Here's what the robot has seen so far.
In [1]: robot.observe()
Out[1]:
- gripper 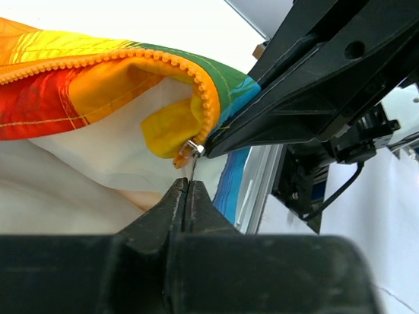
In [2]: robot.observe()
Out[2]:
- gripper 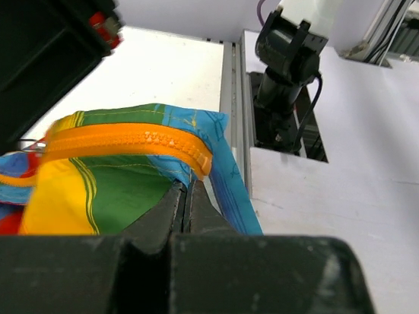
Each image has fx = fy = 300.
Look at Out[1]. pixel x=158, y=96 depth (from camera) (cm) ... 15.0
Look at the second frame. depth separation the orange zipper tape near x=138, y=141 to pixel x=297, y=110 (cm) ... 37.6
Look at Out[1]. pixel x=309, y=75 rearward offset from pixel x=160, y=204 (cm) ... 2.4
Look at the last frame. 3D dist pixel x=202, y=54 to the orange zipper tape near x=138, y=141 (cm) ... 50.3
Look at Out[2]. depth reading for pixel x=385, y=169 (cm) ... 46.0
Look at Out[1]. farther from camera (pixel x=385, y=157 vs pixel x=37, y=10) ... pixel x=385, y=157
